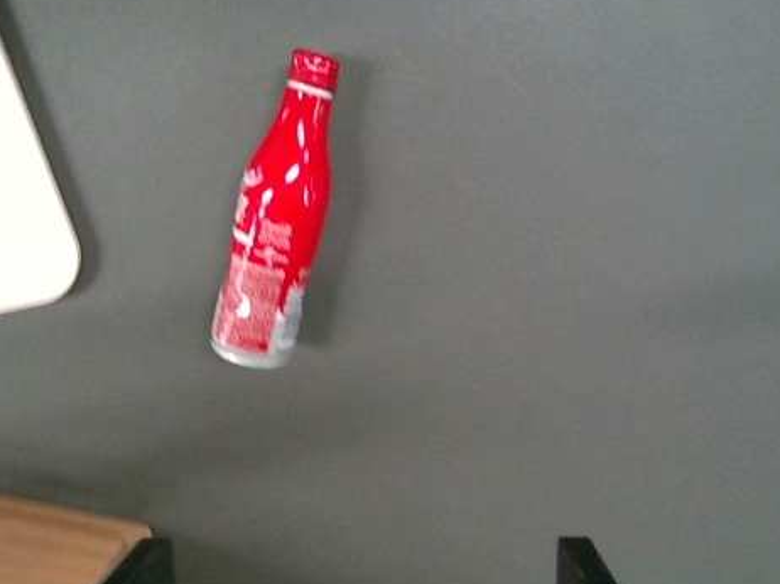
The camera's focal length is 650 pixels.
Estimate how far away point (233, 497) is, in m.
0.48
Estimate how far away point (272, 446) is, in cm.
47.1
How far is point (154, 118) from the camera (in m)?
0.40
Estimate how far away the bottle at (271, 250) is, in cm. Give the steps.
Actual size: about 18.5 cm
Endpoints: (246, 364), (316, 53)
Size in the image = sqrt((316 - 246)^2 + (364 - 53)^2) = 319 px
Distance = focal length * actual size / size in the image = 650 * 18.5 / 319 = 37.7 cm
